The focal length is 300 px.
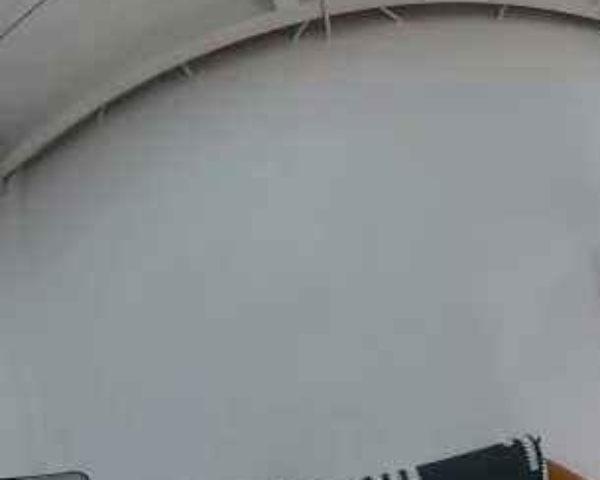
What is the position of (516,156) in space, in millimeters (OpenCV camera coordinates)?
(829, -377, 1064)

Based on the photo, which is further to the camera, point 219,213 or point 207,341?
point 219,213

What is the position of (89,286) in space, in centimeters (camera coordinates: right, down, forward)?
(-98.3, 15.8, 121.8)

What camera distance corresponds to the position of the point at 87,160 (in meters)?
1.46

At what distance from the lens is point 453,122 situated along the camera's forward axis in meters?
1.15

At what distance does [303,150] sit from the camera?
1.21 m

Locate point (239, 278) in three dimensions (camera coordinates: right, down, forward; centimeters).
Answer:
(-22.7, 13.6, 109.0)

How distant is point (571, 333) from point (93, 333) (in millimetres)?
1968

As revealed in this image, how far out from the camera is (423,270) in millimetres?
984

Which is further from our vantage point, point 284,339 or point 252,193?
point 252,193

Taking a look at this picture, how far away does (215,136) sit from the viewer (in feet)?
4.29

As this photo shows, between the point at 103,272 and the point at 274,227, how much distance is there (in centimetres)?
82.0

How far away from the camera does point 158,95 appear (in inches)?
58.17

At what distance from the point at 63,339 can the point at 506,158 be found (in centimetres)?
209.6

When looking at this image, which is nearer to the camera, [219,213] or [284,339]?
[284,339]

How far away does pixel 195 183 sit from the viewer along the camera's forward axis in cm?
125.3

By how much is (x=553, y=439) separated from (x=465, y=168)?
1057mm

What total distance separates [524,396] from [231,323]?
109.8 cm

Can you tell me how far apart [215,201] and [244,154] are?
9.00 inches

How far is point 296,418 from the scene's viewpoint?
893 mm

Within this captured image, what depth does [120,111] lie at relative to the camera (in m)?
1.51
